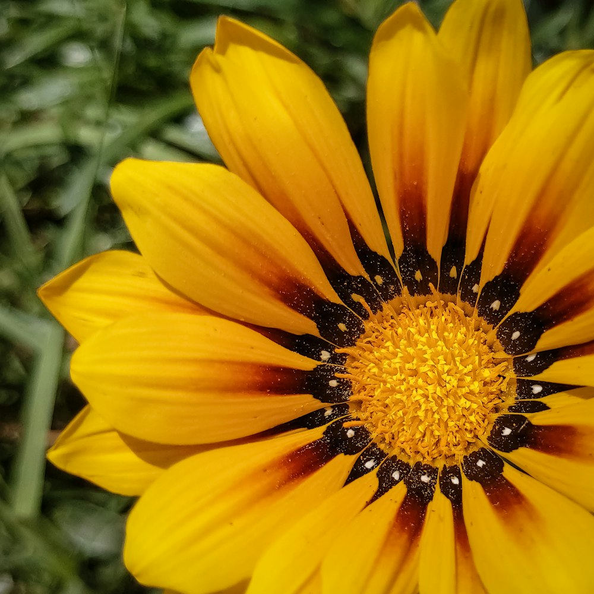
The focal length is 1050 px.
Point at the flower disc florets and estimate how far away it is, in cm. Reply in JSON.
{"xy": [426, 381], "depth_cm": 11.3}
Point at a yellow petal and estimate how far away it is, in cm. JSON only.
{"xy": [286, 140], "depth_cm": 10.0}
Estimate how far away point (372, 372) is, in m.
0.12
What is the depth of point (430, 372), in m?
0.11
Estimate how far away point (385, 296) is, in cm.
11.7
